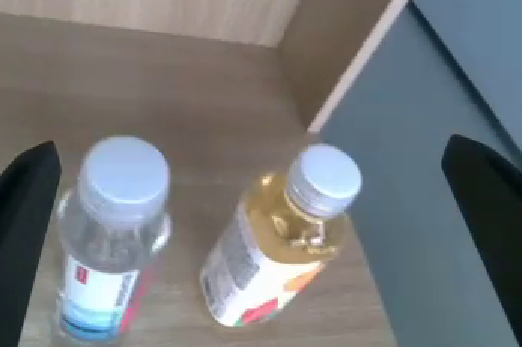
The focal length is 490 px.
- For a 1.1 in opening, is the bottle at pixel (283, 236) narrow enough?
- no
